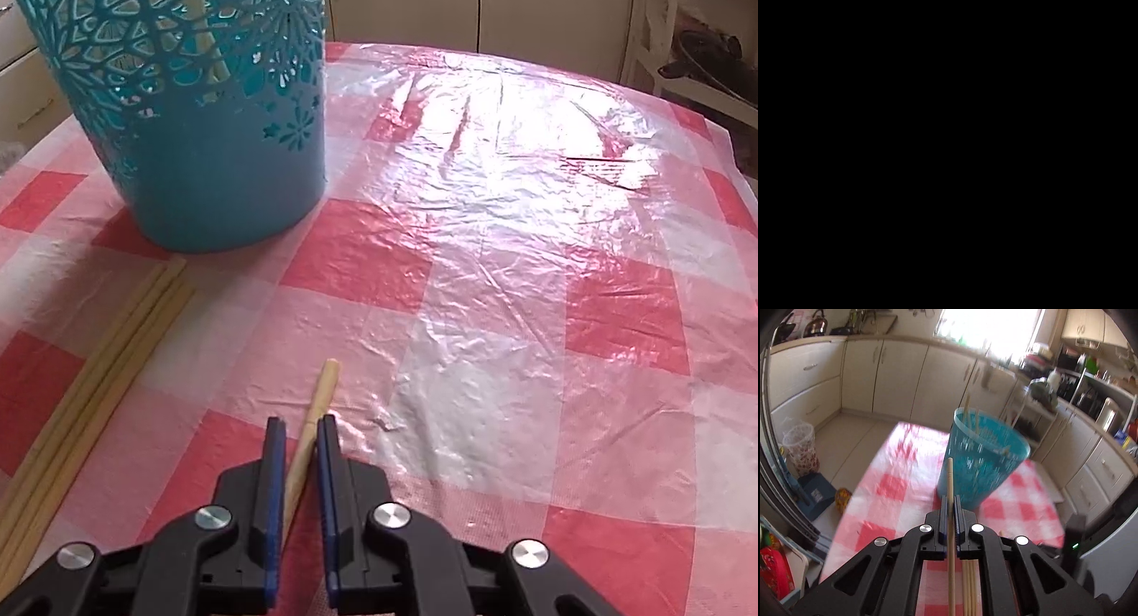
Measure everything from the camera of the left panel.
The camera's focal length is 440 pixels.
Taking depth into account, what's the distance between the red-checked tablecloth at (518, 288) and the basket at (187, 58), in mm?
around 141 mm
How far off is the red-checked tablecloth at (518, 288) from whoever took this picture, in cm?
around 16.5 cm
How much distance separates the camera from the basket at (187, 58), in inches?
around 4.3 in
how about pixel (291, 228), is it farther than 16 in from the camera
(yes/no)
no
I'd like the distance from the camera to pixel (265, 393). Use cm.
around 13.8 cm
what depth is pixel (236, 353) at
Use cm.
around 14.8 cm
